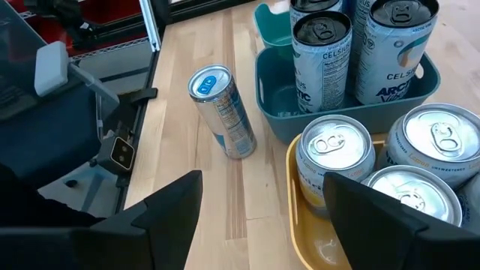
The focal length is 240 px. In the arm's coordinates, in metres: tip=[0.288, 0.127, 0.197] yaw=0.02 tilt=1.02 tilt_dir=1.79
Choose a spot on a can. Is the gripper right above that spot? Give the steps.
Can: pixel (212, 87)
Spot straight below the gripper: (296, 240)
Gap right in the image ≈ -0.064 m
Gap up in the image ≈ 0.149 m
Image right, in the arm's axes = (cos(yaw), sin(yaw)) = (cos(0.02), sin(0.02)) = (1.000, 0.020)
Image up, in the arm's axes = (-sin(yaw), cos(yaw)) = (-0.020, 1.000)
Move = gap right · image right + gap up · image up = -0.064 · (1.000, 0.020) + 0.149 · (-0.020, 1.000) = (-0.067, 0.148) m
New position = tip + move = (0.288, 0.127) + (-0.067, 0.148) = (0.221, 0.275) m
Length of the move = √((-0.067)² + 0.148²) = 0.162 m
Lined up (within 0.02 m)? 0.162 ≥ 0.02, so no
